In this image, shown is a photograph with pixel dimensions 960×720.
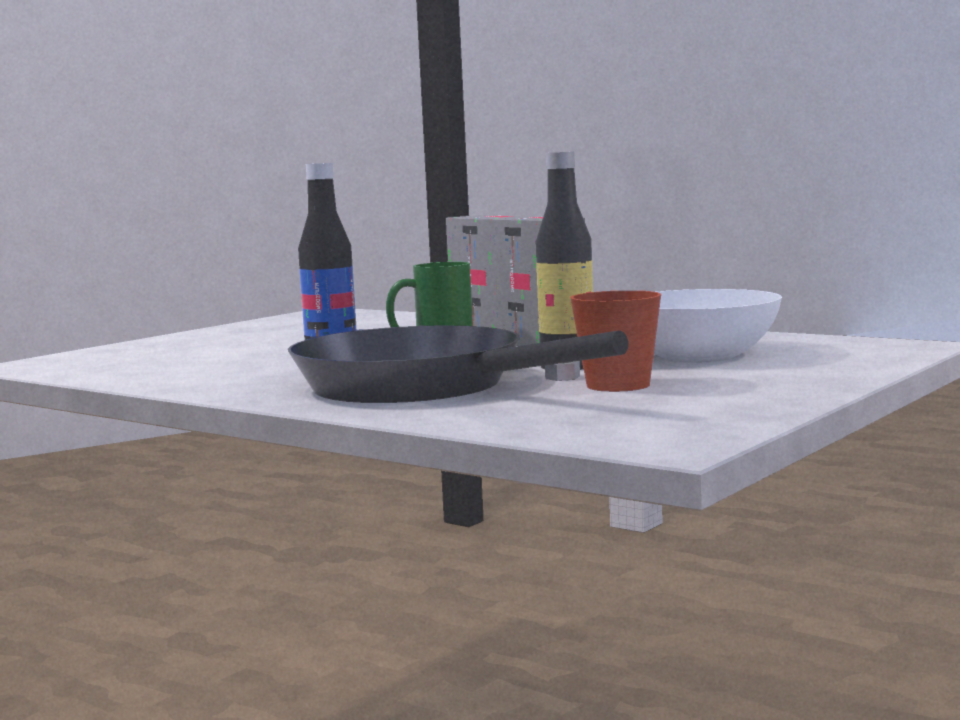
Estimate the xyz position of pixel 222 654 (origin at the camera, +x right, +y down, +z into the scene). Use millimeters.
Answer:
(-495, 566, 2401)

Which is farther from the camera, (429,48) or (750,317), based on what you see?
(429,48)

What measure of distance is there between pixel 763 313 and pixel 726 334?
0.047 m

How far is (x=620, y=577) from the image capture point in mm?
2726

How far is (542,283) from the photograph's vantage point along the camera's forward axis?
1.336m

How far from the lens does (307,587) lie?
275.7cm

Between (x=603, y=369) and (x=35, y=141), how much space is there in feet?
10.969

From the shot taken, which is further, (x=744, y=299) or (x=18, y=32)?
(x=18, y=32)

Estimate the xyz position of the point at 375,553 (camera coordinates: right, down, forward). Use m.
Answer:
(-0.248, 0.460, 2.972)

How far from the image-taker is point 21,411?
4153mm

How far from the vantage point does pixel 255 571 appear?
288.2 cm

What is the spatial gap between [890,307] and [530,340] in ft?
16.126

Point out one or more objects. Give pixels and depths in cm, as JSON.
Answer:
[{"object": "mug", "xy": [437, 294], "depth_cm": 144.9}, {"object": "cup", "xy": [627, 320], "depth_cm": 118.9}]

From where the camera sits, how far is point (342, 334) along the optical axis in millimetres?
1383

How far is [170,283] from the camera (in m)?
4.339

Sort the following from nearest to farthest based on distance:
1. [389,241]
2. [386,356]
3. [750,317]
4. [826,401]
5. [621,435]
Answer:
[621,435] → [826,401] → [750,317] → [386,356] → [389,241]

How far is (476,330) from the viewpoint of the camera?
54.33 inches

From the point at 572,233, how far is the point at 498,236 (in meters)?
0.222
